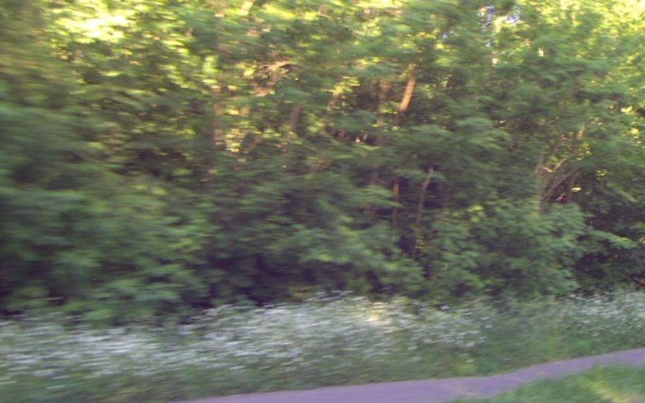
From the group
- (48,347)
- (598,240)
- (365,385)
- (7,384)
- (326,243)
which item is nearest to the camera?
(7,384)

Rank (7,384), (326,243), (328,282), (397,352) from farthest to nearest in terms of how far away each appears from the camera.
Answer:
(328,282), (326,243), (397,352), (7,384)

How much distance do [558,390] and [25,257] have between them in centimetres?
701

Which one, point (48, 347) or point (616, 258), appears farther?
point (616, 258)

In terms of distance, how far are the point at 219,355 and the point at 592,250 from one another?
1398 centimetres

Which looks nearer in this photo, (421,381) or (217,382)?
(217,382)

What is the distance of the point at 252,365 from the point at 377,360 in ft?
7.19

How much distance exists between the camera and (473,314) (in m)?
12.9

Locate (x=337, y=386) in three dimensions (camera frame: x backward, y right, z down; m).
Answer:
(-10.09, 0.20, 2.47)

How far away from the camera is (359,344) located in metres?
11.3

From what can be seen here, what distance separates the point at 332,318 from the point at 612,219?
469 inches

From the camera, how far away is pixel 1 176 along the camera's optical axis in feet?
27.9

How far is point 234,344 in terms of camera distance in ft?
33.4

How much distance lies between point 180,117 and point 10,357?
24.8ft

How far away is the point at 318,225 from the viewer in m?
12.4

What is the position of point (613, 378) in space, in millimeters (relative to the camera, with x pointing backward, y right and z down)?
(-10624, 4241, 2481)

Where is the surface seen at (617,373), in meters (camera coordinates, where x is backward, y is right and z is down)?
(-11.07, 4.46, 2.51)

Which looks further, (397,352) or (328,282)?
(328,282)

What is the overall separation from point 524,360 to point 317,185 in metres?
4.89

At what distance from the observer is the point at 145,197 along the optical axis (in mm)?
12063

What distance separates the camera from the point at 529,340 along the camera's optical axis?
13.7 m

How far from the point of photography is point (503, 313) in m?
15.0

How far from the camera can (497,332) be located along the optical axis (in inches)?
540
